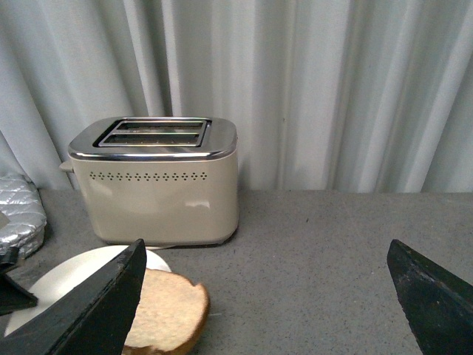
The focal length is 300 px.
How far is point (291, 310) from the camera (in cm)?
39.7
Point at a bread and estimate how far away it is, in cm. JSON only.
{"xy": [170, 319], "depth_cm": 31.3}
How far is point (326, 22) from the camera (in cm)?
49.9
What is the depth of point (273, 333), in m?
0.369
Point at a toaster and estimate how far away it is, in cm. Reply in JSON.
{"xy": [158, 177], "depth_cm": 42.0}
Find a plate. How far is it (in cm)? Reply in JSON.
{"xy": [76, 269], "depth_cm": 44.4}
